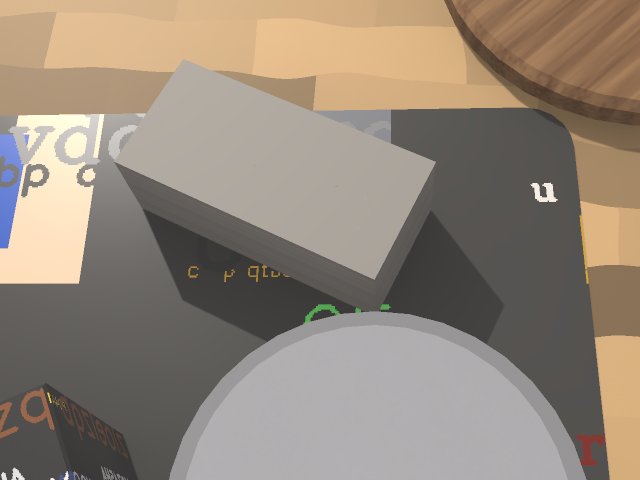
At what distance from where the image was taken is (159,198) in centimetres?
27.4

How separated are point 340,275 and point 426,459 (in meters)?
0.11

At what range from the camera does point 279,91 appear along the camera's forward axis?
309 millimetres

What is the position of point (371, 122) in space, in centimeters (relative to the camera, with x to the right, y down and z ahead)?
(1.8, -4.2, 30.1)

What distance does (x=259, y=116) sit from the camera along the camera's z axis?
266 mm

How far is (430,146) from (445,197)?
0.80 inches

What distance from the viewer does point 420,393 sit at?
0.492ft

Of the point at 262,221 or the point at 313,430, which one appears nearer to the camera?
the point at 313,430

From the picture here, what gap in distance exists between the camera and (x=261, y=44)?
12.52 inches

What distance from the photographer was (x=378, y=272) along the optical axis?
24.2 cm

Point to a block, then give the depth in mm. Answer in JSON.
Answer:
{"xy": [279, 184], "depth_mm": 256}

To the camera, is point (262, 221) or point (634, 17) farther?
point (634, 17)

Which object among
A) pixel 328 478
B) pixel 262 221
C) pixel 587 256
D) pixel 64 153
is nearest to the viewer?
pixel 328 478

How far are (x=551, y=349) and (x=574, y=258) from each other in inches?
1.26

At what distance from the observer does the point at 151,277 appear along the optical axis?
283 millimetres

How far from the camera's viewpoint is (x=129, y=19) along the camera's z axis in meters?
0.33

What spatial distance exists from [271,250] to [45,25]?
0.14m

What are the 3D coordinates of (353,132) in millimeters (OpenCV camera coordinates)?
(10, -33, 261)
